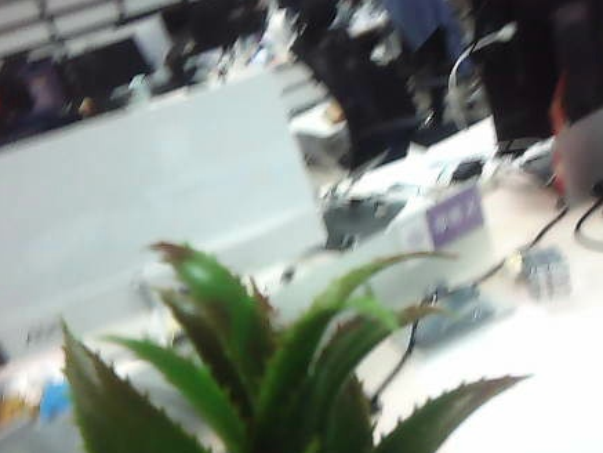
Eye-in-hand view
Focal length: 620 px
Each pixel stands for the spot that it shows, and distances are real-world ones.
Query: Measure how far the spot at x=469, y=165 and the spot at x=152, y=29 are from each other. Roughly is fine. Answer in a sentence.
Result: From the spot at x=469, y=165 to the spot at x=152, y=29 it is 3.8 metres.
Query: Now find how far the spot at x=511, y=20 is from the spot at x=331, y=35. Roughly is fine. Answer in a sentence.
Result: The distance separating the spot at x=331, y=35 and the spot at x=511, y=20 is roughly 1.4 metres.
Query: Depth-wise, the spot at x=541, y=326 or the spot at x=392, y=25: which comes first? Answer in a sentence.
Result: Looking at the spot at x=541, y=326 and the spot at x=392, y=25, the camera sits closer to the spot at x=541, y=326.
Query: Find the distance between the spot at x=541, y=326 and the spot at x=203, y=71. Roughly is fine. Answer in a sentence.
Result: The estimated distance from the spot at x=203, y=71 to the spot at x=541, y=326 is 4.2 metres.
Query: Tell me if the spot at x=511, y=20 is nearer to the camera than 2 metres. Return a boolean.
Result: true
